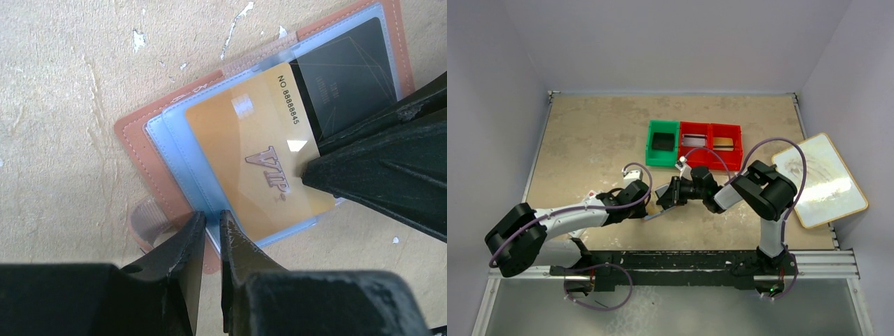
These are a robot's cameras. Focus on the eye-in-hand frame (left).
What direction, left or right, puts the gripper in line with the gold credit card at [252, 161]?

right

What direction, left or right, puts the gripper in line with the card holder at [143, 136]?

left

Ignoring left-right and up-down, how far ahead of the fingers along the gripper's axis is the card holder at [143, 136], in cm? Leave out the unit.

2.2

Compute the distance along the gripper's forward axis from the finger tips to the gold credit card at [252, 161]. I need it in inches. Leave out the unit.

0.6

